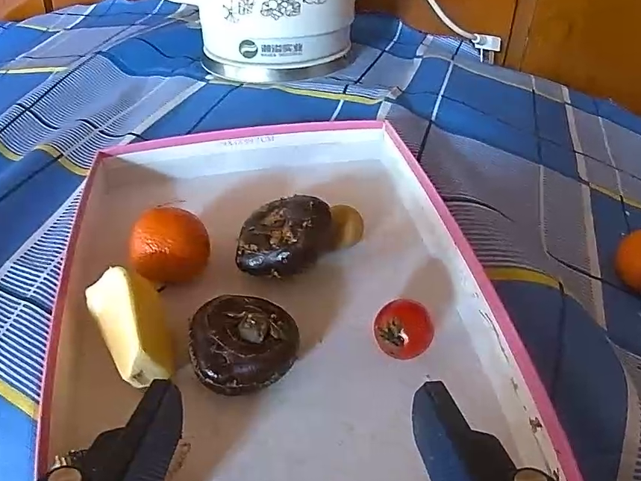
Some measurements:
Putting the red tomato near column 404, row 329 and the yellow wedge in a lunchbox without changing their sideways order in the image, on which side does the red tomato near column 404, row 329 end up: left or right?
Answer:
right
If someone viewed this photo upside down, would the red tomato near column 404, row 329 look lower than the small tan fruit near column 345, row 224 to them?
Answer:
no
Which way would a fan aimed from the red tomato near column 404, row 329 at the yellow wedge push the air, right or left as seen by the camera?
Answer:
left
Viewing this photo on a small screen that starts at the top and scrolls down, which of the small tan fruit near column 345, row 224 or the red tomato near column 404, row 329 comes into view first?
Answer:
the small tan fruit
